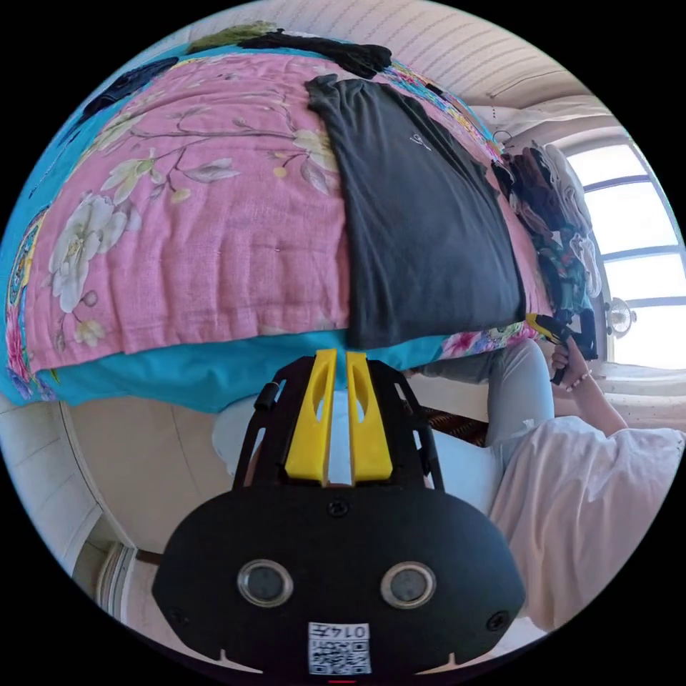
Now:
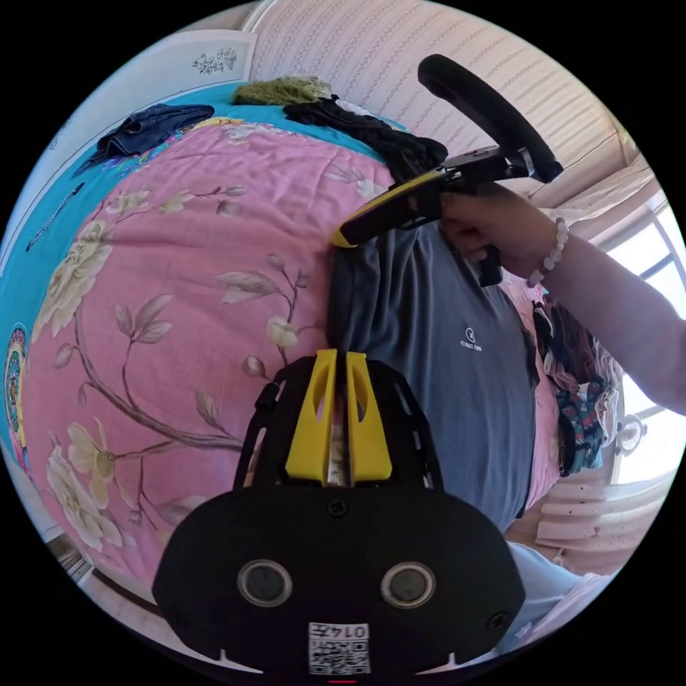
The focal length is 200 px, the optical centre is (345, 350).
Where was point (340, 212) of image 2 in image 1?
[305, 76]
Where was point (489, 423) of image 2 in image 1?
[451, 184]
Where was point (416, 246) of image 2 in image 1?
[362, 91]
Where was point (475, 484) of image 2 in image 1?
[454, 216]
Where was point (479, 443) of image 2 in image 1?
[445, 189]
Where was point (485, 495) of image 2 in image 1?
[470, 236]
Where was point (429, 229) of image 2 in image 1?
[373, 87]
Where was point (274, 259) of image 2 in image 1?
[269, 88]
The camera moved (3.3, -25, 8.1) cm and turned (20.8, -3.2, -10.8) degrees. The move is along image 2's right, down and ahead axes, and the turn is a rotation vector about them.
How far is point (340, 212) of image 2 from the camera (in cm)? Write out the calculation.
Match in image 1: (305, 76)
Lens distortion: too large to triangulate
Depth ≈ 22.9 cm
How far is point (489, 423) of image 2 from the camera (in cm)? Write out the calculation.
Match in image 1: (451, 184)
Lens distortion: too large to triangulate
Depth ≈ 23.7 cm
